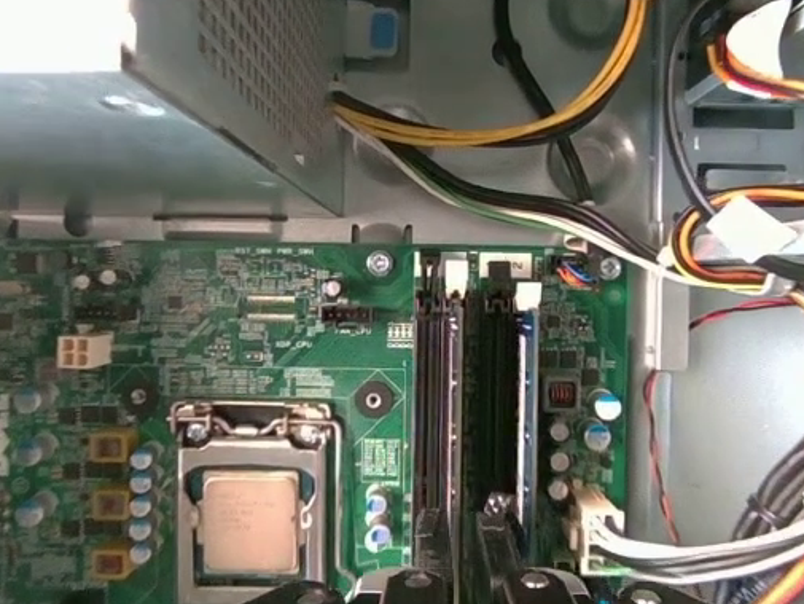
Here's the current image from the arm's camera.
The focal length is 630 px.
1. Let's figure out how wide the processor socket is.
0.031 metres
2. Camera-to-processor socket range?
0.195 metres
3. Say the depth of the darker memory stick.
0.175 metres
